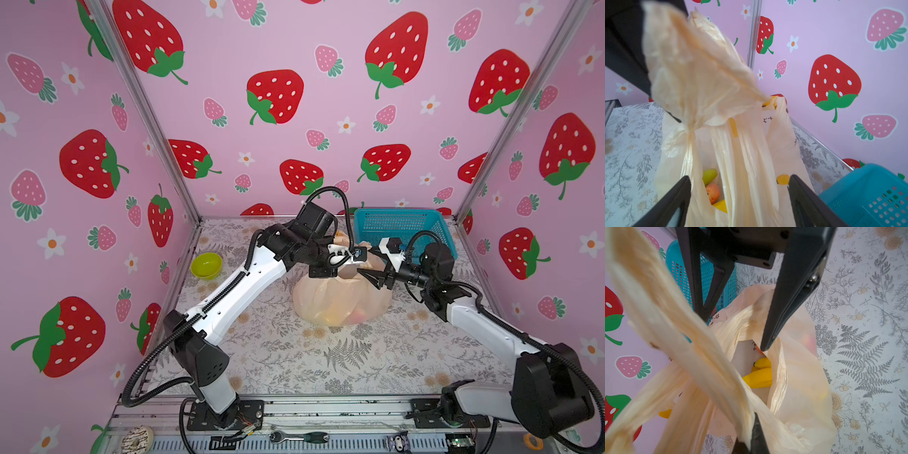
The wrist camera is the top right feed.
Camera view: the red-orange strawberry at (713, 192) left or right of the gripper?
left
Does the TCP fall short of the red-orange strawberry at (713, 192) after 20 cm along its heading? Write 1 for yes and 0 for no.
0
